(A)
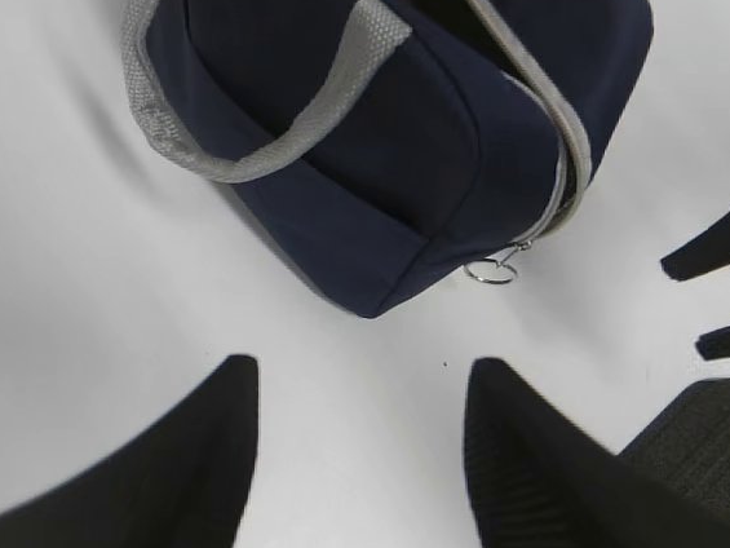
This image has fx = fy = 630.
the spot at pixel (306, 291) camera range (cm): 33.5
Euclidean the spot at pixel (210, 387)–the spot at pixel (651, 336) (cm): 35.3
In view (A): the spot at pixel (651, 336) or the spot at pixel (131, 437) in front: spot at pixel (131, 437)
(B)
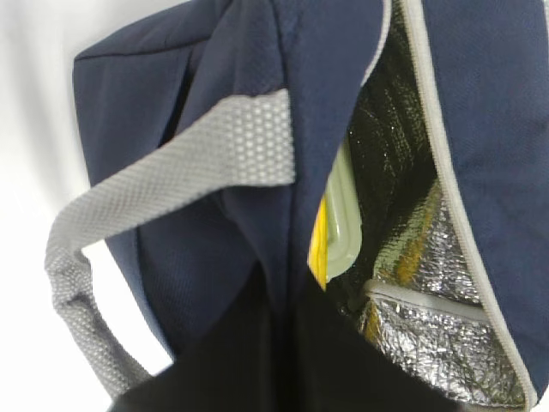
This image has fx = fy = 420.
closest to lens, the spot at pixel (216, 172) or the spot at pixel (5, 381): spot at pixel (216, 172)
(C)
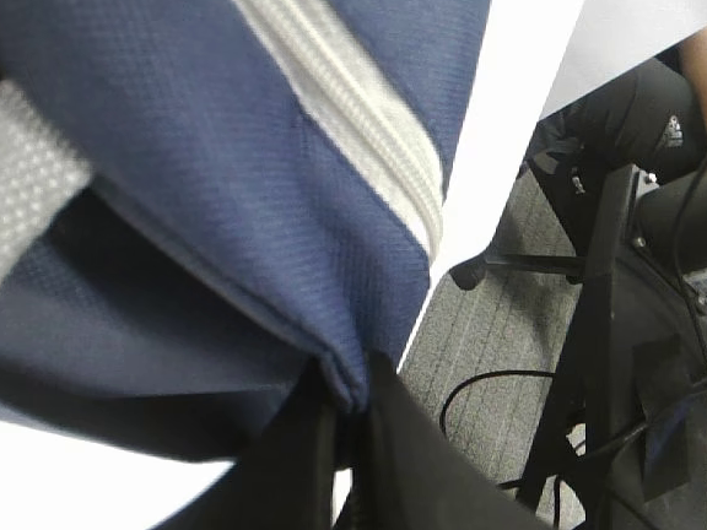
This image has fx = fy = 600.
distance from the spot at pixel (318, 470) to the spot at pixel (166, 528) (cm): 2.1
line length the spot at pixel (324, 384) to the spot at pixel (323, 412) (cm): 1.1
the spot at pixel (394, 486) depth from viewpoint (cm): 7.4
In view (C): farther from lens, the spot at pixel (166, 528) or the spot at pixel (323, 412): spot at pixel (323, 412)
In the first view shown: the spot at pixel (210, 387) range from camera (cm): 10.0
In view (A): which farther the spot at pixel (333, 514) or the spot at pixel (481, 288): spot at pixel (481, 288)
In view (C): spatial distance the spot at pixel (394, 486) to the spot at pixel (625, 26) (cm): 64.9
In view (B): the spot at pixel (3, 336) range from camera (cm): 21.3
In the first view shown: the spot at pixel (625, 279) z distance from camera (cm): 39.4
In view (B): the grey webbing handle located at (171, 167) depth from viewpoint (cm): 9.4
